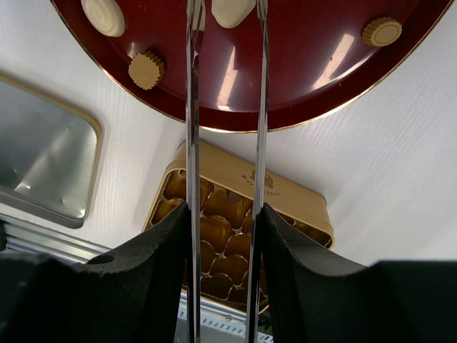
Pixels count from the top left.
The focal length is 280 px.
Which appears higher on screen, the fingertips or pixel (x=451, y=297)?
In the image, the fingertips appear higher than pixel (x=451, y=297).
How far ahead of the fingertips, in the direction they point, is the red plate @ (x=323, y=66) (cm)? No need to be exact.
For the fingertips to be even with the red plate, the arm must advance 14 cm.
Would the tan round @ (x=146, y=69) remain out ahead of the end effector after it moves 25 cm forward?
No.
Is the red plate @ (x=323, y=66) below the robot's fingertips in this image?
No.
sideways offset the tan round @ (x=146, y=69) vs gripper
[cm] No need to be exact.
The lateral shift required before the jaws line up with the tan round @ (x=146, y=69) is 7 cm left.
